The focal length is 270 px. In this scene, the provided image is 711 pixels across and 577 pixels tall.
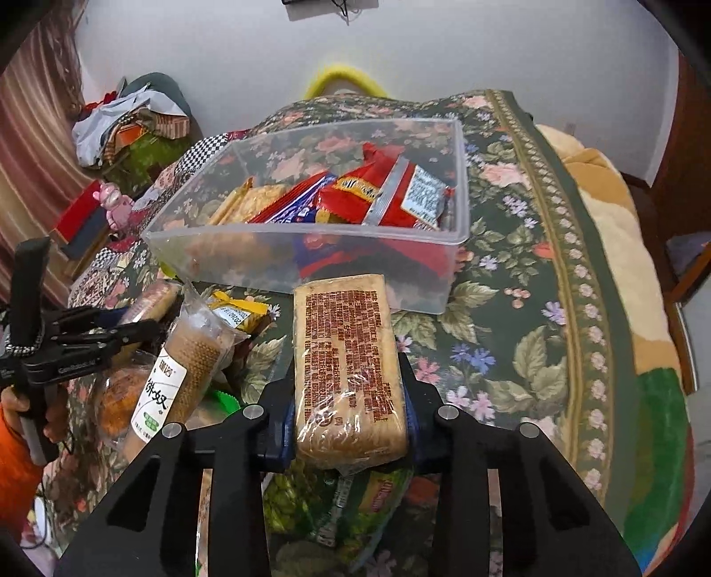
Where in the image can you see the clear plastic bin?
(311, 262)

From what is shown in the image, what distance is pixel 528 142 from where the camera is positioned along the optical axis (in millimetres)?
266

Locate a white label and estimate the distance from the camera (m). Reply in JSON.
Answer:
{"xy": [178, 377], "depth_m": 0.122}

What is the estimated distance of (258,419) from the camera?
0.072m

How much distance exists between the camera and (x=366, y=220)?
158 millimetres

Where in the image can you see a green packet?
[338,502]

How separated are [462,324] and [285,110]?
561mm

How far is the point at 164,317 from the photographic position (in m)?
0.220

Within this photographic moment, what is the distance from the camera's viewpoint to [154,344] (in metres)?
0.203

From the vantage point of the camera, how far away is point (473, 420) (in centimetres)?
7.0

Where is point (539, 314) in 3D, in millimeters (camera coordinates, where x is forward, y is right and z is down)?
(146, 124, 12)

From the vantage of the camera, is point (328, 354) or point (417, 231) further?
point (417, 231)

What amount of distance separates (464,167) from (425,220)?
43mm

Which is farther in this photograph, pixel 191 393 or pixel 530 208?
pixel 530 208

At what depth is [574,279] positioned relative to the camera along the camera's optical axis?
0.490 ft

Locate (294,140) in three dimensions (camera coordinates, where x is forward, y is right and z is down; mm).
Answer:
(245, -54, -157)

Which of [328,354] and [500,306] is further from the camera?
[500,306]

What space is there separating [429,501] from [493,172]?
297 millimetres

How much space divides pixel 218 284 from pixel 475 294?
212 millimetres

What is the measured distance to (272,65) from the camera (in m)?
0.963
